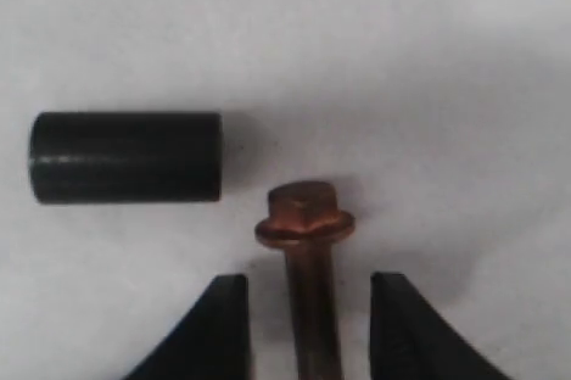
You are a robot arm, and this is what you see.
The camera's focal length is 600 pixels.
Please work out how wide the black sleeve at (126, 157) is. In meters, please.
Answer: 0.019 m
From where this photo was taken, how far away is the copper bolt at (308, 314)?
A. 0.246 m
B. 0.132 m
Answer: B.
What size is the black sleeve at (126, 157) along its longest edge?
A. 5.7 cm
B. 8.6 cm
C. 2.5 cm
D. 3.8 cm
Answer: D.
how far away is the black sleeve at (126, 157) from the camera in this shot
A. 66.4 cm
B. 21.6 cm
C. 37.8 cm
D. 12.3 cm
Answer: D.
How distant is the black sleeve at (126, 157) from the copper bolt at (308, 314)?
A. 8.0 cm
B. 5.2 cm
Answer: B.
